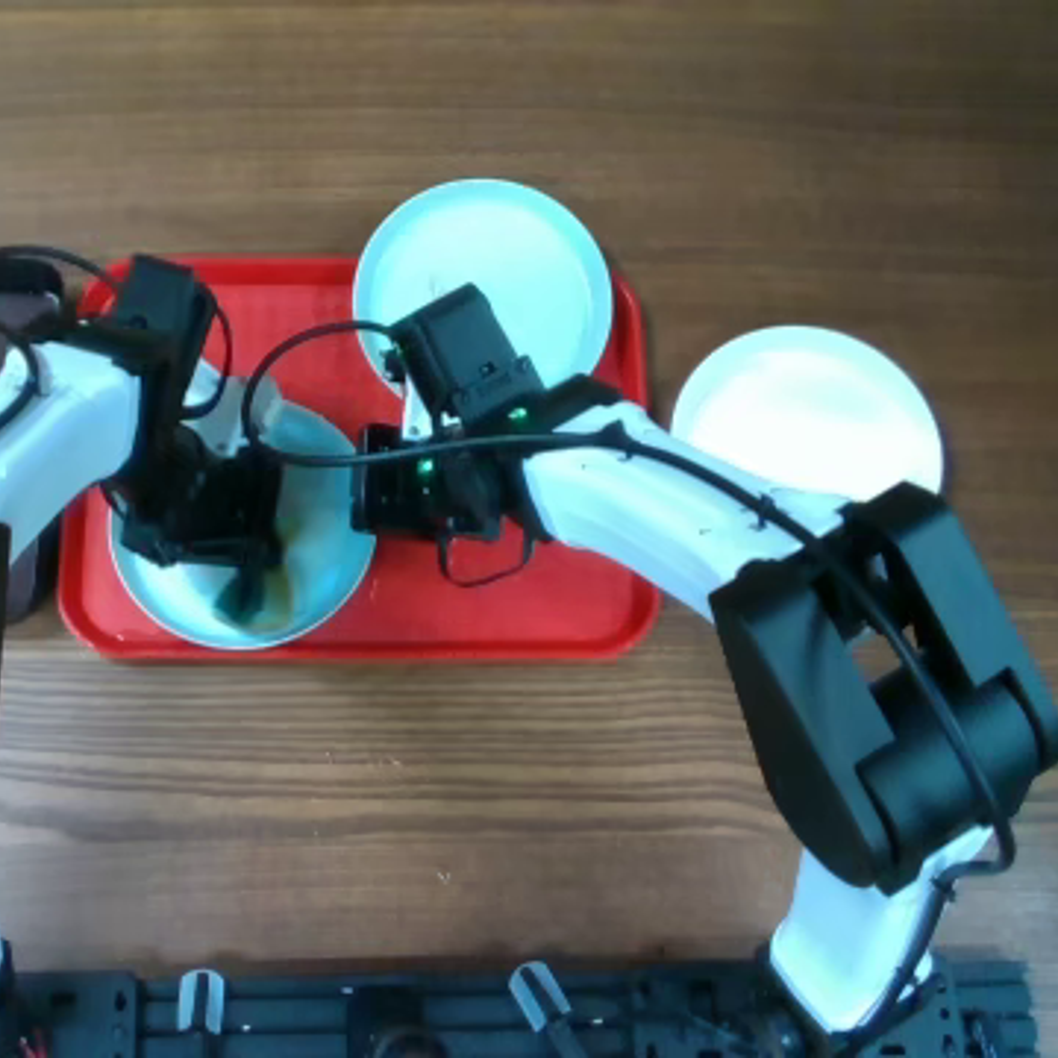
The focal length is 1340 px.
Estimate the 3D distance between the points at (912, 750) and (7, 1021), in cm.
46.7
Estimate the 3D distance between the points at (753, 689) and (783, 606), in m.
0.037
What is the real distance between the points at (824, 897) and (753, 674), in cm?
16.6
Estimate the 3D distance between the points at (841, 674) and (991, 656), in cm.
5.8
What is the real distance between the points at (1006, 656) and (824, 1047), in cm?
28.8
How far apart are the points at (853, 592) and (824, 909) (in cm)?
17.0
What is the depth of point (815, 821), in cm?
50.5
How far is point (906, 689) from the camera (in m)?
0.497
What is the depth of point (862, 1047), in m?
0.681
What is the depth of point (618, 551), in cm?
62.4
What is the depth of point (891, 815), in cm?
47.6
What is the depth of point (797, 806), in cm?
51.4
